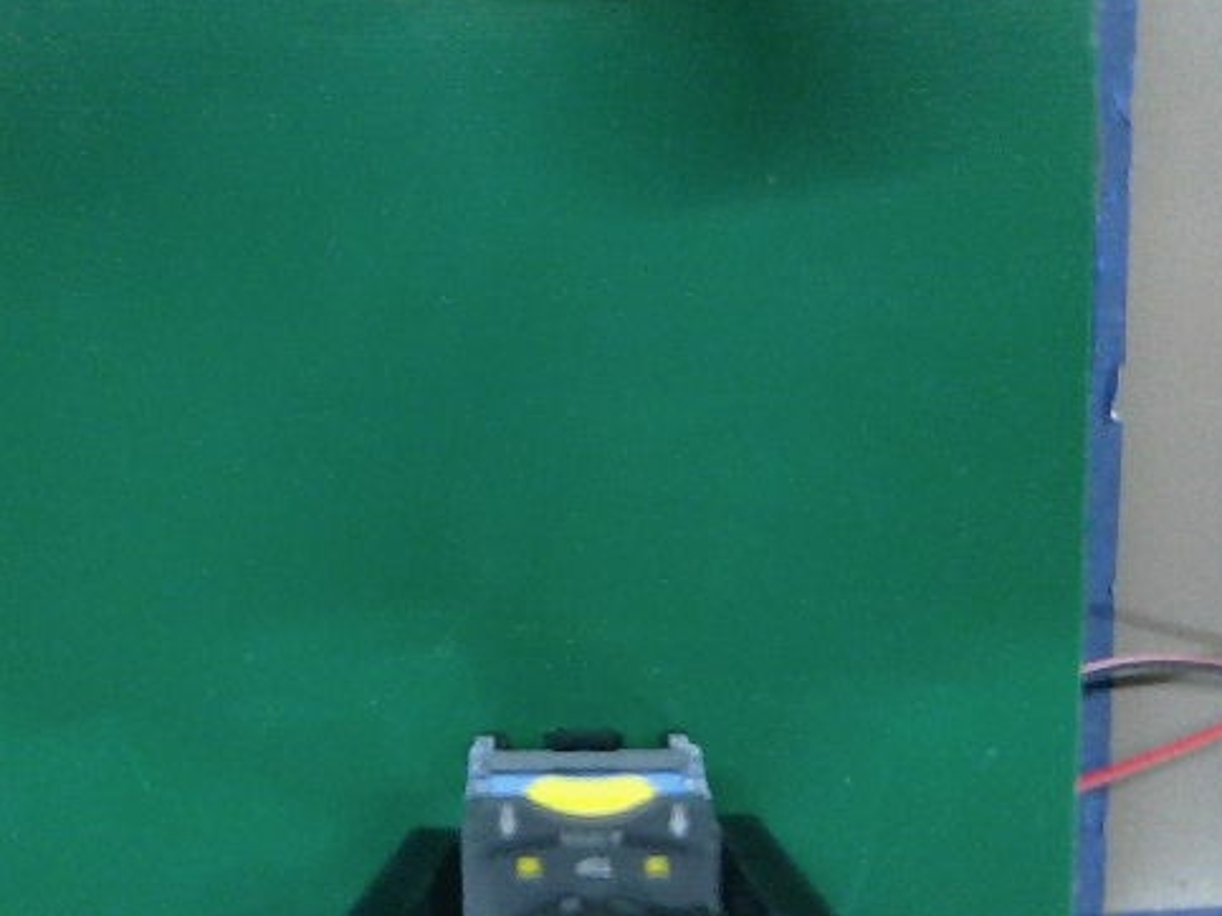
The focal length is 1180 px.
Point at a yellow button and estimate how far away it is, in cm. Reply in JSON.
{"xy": [562, 793], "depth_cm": 14.0}
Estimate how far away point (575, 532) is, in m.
0.155
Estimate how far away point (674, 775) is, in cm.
14.5
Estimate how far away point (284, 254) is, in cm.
15.1
